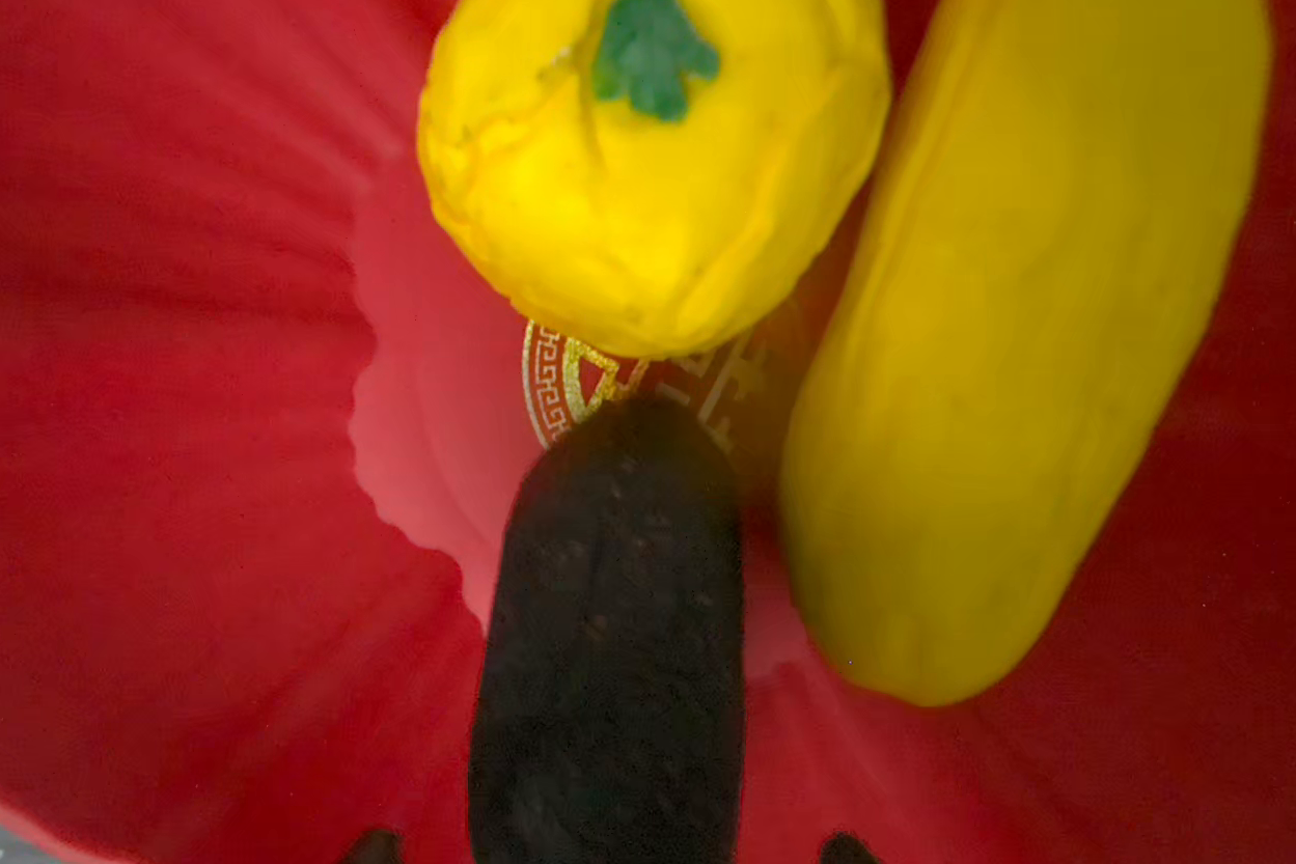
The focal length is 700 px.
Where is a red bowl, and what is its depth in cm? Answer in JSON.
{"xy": [188, 437], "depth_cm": 12.9}
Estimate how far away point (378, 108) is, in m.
0.132
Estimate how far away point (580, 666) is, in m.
0.089
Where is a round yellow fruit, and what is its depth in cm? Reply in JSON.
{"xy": [658, 79], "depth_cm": 8.0}
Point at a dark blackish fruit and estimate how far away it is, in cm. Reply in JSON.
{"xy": [609, 714], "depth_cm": 8.6}
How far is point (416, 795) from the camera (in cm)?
14.3
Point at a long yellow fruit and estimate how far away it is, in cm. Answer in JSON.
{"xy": [1066, 169], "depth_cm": 9.0}
